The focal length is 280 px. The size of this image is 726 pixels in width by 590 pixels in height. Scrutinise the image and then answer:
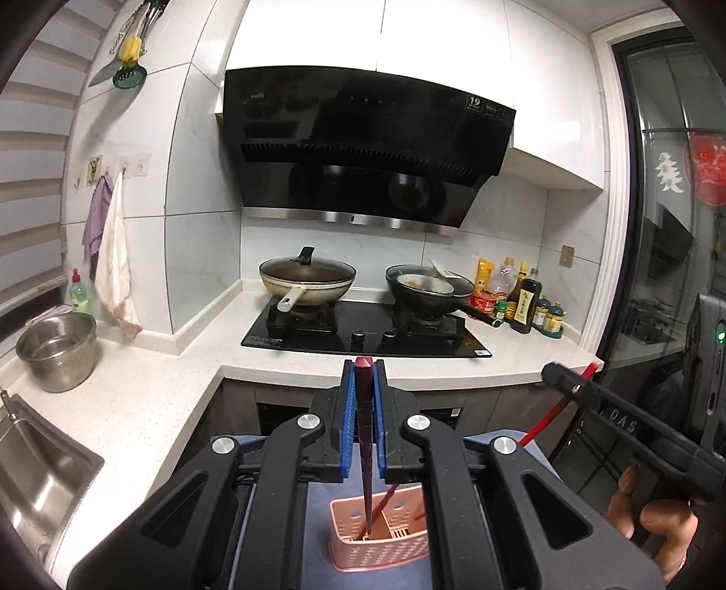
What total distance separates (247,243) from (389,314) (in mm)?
669

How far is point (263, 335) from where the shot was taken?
77.7 centimetres

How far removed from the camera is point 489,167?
77.2cm

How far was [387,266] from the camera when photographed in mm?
1197

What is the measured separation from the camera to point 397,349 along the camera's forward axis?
0.800 meters

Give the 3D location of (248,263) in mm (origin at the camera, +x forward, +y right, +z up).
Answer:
(1139, -499, 132)

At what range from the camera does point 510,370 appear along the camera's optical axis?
28.98 inches

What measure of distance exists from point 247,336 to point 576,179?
1.303 m

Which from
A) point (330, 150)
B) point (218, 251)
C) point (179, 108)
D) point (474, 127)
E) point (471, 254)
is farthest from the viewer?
point (471, 254)

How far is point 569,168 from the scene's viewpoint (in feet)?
2.392

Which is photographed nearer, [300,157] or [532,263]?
[300,157]

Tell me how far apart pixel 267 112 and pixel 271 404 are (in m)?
0.823

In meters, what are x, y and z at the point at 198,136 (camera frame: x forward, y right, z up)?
(0.575, -0.450, 0.432)

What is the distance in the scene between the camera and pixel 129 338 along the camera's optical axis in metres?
0.567

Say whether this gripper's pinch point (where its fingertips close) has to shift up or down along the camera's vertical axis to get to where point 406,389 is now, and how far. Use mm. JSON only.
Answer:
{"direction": "down", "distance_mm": 208}

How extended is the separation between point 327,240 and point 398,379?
2.247 feet

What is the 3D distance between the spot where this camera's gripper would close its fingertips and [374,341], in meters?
0.721

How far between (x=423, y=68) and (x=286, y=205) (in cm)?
69.7

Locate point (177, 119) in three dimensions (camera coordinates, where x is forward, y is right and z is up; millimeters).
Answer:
(448, -436, 410)

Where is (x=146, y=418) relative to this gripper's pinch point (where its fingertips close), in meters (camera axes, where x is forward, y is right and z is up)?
(0.244, -0.416, -0.203)

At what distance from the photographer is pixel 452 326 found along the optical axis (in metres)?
0.967

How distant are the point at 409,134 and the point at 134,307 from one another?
2.982ft

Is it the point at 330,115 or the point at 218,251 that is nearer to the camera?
the point at 330,115

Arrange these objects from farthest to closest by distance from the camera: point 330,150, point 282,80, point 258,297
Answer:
1. point 258,297
2. point 330,150
3. point 282,80

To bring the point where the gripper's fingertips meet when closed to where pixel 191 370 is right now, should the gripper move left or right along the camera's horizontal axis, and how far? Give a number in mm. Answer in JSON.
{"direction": "left", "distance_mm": 413}

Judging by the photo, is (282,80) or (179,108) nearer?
(179,108)

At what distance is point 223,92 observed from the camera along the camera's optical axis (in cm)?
59.8
